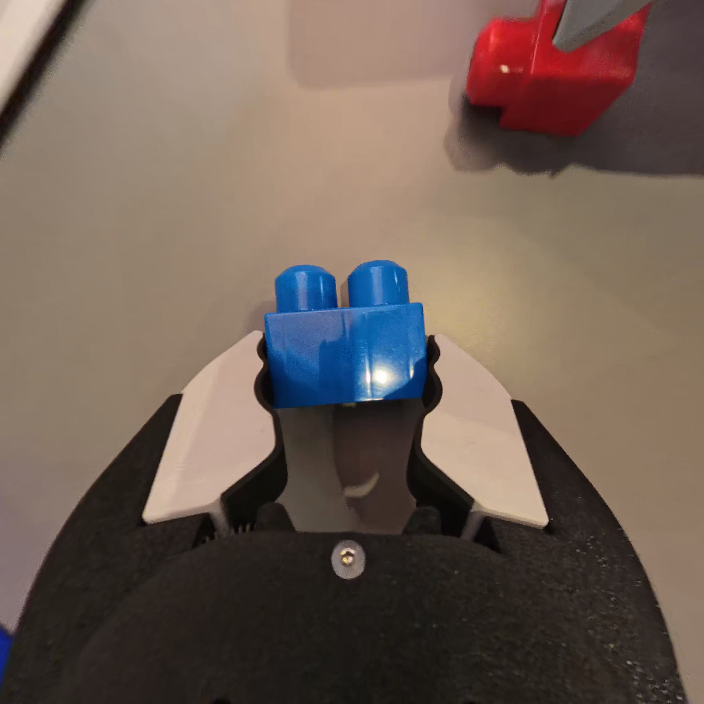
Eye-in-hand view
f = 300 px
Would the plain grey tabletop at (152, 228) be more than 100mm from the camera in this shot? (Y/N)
Y

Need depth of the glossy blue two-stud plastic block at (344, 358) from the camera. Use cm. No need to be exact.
11cm

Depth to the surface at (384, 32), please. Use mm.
145mm

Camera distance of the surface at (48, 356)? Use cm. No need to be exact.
17cm

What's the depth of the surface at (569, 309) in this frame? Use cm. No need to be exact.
15cm

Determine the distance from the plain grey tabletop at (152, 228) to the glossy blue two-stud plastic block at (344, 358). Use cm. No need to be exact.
14cm

